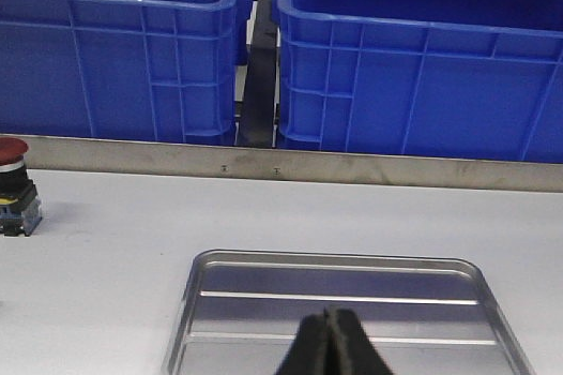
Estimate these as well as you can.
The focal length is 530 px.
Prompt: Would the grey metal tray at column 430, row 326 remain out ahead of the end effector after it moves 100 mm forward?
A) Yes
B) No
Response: A

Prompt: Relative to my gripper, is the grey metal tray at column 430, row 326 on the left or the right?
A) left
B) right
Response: B

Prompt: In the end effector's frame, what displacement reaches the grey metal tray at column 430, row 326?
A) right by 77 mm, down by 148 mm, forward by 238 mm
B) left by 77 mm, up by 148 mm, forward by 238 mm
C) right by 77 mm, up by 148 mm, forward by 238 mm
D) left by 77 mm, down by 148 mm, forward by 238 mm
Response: A

